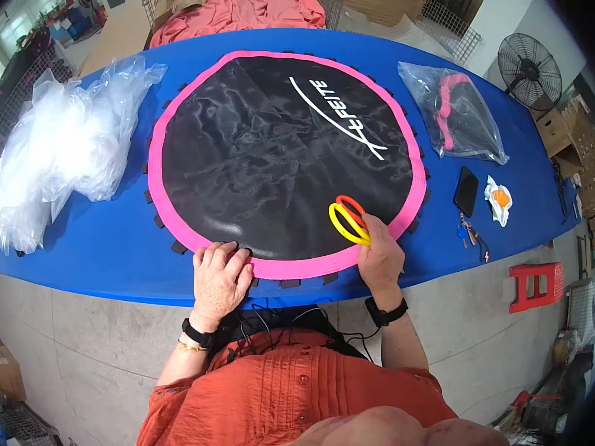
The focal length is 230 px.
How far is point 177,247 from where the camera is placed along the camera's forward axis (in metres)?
0.428

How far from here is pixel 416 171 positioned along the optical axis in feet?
1.663

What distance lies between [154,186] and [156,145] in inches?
5.02

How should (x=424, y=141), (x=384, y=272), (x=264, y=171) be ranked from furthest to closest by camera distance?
(x=424, y=141) → (x=264, y=171) → (x=384, y=272)

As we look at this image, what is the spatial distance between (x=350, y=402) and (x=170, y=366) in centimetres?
32.9

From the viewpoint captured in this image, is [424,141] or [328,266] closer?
[328,266]

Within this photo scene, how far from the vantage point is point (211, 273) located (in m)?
0.382

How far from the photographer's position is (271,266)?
1.437 feet

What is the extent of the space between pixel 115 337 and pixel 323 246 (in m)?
1.358

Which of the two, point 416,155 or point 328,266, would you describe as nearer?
point 328,266

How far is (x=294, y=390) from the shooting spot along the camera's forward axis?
0.723 feet

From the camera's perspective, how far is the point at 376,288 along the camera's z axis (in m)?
0.412

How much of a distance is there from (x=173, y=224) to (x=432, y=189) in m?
0.638

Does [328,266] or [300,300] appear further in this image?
[300,300]

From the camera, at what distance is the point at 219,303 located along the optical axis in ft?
1.231

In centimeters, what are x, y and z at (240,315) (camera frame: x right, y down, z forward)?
(-12.8, 21.3, 48.4)

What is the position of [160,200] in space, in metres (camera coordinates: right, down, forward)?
(-0.305, -0.051, 0.447)

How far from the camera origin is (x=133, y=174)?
1.491ft

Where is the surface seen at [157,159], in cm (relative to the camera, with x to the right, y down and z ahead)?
(-34.6, -16.4, 48.0)

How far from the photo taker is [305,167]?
0.506 meters

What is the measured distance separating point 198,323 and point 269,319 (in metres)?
0.189

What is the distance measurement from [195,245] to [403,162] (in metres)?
0.526

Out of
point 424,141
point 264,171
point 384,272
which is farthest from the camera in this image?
point 424,141
